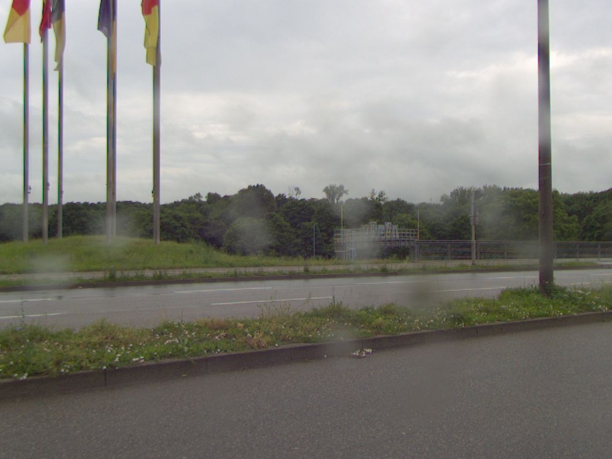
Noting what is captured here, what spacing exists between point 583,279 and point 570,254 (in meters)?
20.8

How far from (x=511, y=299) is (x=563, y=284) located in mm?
1480

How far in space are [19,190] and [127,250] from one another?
11.7 metres

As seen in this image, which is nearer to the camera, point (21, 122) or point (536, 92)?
point (536, 92)

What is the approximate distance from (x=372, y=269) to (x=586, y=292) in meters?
12.9

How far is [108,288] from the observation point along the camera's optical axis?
17.3m

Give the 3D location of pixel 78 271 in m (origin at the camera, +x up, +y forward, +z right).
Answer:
(-1.31, 17.35, -7.37)

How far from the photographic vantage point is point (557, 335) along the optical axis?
7.52 m

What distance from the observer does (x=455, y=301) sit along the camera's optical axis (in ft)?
26.4

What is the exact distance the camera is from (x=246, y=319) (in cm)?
670

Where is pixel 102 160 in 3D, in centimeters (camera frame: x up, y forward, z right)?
(366, 2962, -1120)

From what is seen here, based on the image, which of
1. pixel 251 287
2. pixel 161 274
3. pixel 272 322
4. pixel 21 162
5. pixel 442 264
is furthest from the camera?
pixel 21 162

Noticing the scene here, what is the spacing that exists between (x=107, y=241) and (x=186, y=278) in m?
12.5

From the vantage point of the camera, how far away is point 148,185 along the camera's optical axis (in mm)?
35873

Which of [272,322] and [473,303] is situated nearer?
[272,322]

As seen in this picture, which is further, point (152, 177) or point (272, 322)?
point (152, 177)

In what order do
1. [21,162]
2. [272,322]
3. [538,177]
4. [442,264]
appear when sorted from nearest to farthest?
1. [272,322]
2. [538,177]
3. [442,264]
4. [21,162]

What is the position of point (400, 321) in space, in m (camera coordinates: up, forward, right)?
(-1.15, 7.21, 1.22)

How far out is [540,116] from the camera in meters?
9.78

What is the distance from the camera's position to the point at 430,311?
7.79m

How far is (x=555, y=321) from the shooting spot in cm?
847

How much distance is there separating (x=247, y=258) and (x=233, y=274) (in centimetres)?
537

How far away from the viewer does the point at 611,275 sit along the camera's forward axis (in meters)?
11.7
